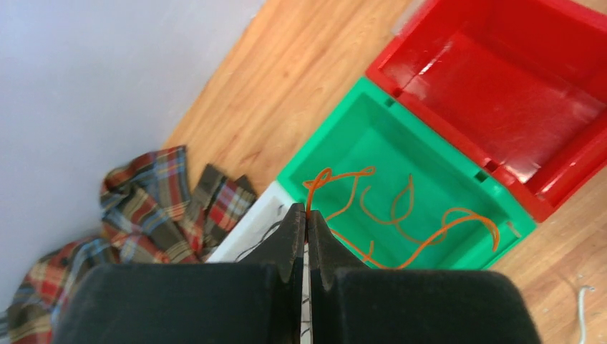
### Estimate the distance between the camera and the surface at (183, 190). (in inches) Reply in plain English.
The range from the camera to the surface at (183, 190) is 16.8in.

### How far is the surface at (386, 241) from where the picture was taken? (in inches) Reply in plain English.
Looking through the camera, the surface at (386, 241) is about 12.4in away.

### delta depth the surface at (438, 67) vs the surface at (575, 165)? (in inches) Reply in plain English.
Measured from the camera, the surface at (438, 67) sits behind the surface at (575, 165) by 3.3in.

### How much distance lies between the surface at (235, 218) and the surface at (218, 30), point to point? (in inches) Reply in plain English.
From the surface at (235, 218) to the surface at (218, 30) it is 9.4in.

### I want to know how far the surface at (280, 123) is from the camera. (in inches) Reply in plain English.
In camera coordinates, the surface at (280, 123) has a depth of 15.0in.

